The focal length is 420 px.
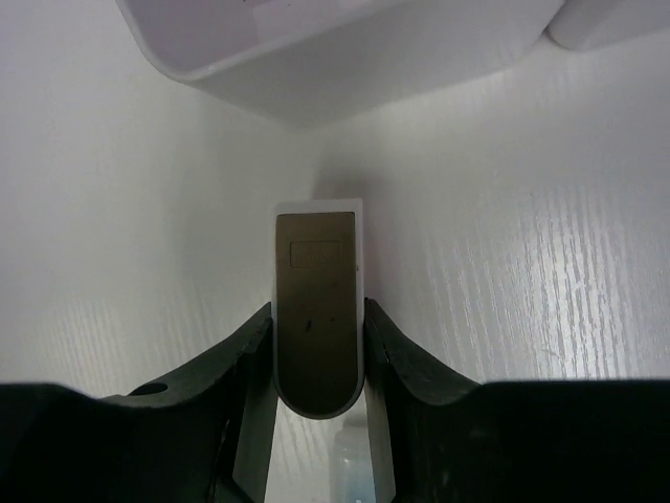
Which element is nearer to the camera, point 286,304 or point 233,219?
point 286,304

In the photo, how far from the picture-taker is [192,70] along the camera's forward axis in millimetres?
85

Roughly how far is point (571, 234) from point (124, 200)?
0.174 metres

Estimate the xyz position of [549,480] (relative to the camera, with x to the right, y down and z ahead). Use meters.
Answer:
(0.015, 0.016, 0.030)

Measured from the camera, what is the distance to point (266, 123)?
157 millimetres

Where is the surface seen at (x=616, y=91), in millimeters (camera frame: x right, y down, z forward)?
(89, -52, 130)

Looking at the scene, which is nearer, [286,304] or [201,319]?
[286,304]

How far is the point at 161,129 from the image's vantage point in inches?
6.57

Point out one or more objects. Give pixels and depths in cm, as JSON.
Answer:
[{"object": "tan-grey block", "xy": [318, 283], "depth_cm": 12.0}]

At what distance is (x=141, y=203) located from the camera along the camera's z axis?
17.3 centimetres

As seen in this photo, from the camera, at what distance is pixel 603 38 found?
0.400ft

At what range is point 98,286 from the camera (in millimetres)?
183

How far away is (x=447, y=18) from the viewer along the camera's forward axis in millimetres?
86

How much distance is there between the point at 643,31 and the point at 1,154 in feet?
0.832

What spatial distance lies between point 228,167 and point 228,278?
0.044m

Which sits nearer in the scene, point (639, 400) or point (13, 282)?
point (639, 400)

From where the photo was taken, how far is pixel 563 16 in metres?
0.114

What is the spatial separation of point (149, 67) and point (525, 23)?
139mm
